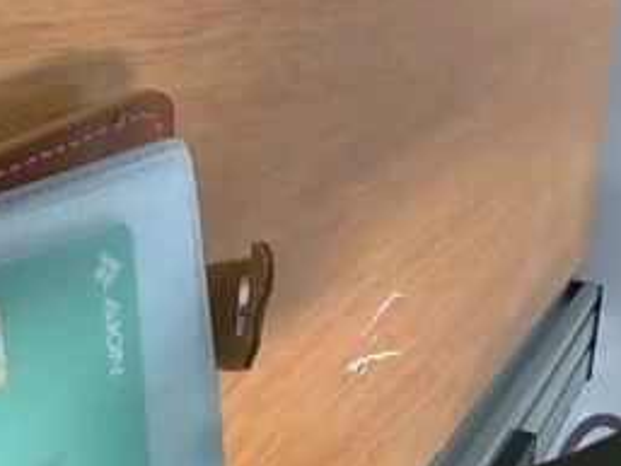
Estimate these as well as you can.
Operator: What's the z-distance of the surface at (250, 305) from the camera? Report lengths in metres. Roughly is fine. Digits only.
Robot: 0.16
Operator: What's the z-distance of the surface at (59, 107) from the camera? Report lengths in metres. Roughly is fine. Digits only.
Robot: 0.14
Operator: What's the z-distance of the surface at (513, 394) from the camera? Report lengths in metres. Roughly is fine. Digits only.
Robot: 0.49
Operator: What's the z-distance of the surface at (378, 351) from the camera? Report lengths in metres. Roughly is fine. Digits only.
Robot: 0.29
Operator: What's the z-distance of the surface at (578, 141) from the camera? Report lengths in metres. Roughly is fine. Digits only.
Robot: 0.53
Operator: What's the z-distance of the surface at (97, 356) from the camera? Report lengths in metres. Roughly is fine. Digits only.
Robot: 0.13
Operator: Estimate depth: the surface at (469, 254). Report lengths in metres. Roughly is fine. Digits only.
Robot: 0.37
